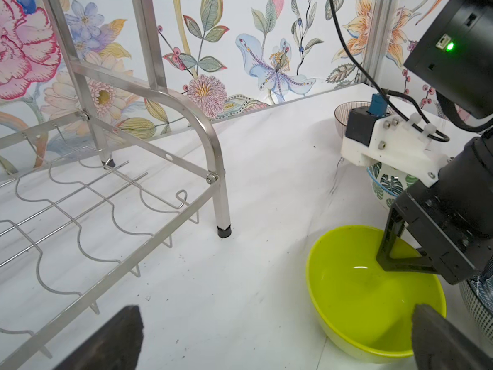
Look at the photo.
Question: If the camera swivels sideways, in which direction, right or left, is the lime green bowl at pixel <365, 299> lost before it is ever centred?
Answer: Left.

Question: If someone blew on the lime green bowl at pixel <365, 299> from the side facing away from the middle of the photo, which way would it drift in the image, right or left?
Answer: Left.

